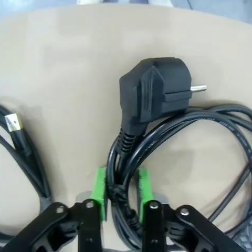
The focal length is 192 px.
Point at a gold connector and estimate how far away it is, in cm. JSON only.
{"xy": [14, 123], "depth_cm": 11.1}
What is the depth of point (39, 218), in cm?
7.8
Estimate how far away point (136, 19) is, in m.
0.115
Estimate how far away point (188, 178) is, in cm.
16.6
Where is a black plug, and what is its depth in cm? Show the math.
Position in the image: (152, 96)
Edges: (128, 72), (161, 117)
Size in the image = sqrt((161 - 128)^2 + (117 - 72)^2) = 56 px
Physical size: about 3.3 cm
Distance from the camera = focal length * physical size / size in the image = 192 * 3.3 / 56 = 11.3 cm
